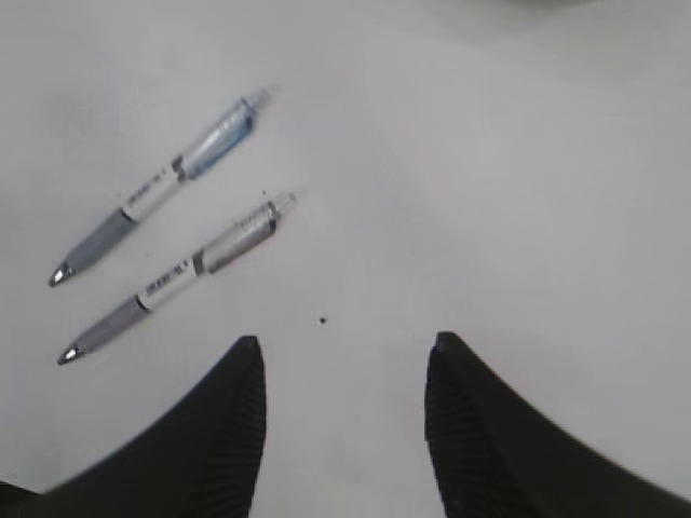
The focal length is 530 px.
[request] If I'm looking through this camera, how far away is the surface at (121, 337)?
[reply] about 28.1 cm
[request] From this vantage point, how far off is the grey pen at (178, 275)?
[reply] about 26.9 cm
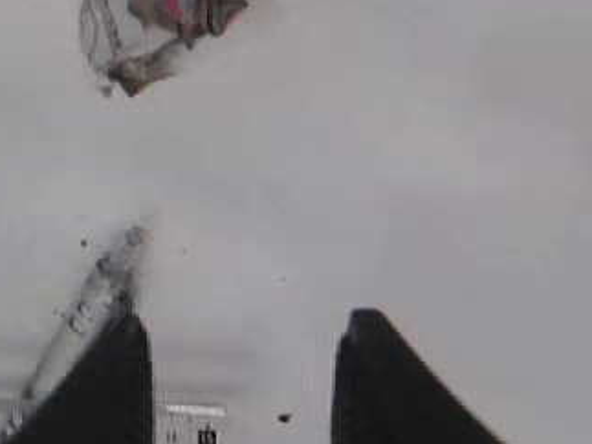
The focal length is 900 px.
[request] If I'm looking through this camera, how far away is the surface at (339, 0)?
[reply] about 23.0 cm
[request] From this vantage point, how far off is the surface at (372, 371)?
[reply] about 10.1 cm
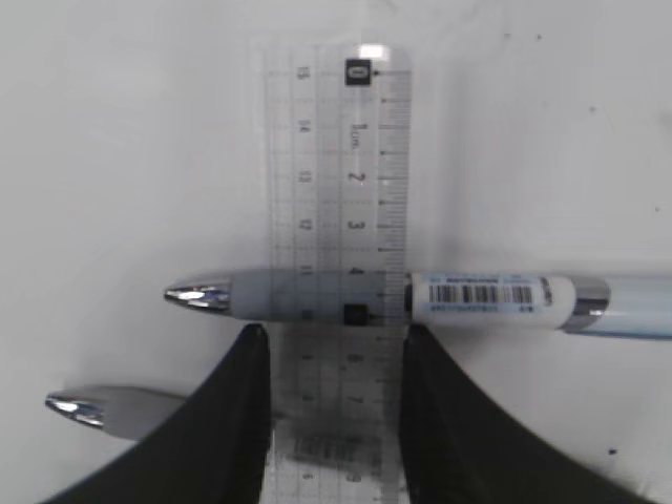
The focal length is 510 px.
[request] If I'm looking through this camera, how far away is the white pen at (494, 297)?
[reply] about 11.0 cm
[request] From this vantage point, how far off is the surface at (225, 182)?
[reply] about 11.5 cm
